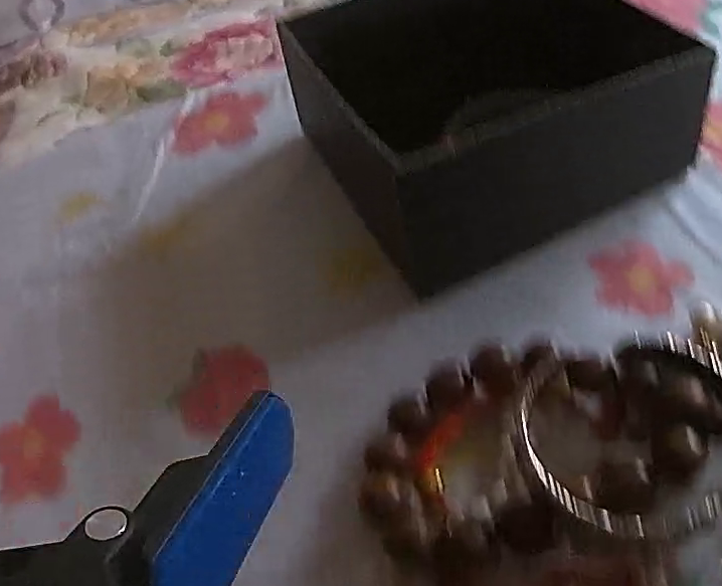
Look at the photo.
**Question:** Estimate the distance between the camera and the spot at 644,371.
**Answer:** In this image, the depth of the spot at 644,371 is roughly 5.9 inches.

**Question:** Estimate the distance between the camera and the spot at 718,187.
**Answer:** In this image, the depth of the spot at 718,187 is roughly 8.2 inches.

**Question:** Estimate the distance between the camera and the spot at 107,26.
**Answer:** In this image, the depth of the spot at 107,26 is roughly 44.5 inches.

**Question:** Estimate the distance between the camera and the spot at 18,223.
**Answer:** In this image, the depth of the spot at 18,223 is roughly 11.4 inches.

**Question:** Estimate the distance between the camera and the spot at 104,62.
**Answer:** In this image, the depth of the spot at 104,62 is roughly 40.0 inches.

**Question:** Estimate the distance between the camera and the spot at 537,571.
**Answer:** In this image, the depth of the spot at 537,571 is roughly 5.4 inches.

